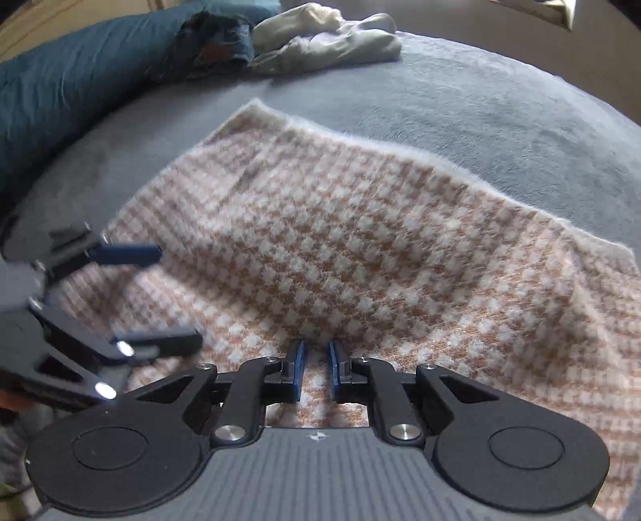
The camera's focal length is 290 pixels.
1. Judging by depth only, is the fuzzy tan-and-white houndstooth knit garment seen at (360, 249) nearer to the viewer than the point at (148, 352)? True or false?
false
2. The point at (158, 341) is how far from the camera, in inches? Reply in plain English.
The distance between the lens and the point at (158, 341) is 5.3 inches.
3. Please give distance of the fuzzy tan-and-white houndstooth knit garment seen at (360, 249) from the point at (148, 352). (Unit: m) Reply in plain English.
distance from the fuzzy tan-and-white houndstooth knit garment seen at (360, 249) to the point at (148, 352) is roughly 0.124 meters
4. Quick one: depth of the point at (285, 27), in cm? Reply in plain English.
From where the picture was taken, the point at (285, 27) is about 51.8 centimeters away.
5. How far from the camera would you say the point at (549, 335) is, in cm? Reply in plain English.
Measured from the camera, the point at (549, 335) is 12.6 centimeters away.
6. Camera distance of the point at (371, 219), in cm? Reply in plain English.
The point at (371, 219) has a depth from the camera of 16.9 centimeters.
